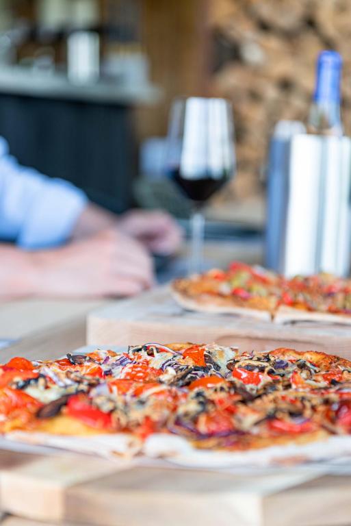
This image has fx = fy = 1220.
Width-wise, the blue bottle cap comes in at 0.03m.
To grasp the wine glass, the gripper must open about 0.08m.
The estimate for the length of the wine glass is 0.21m.
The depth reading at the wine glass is 1.47m.
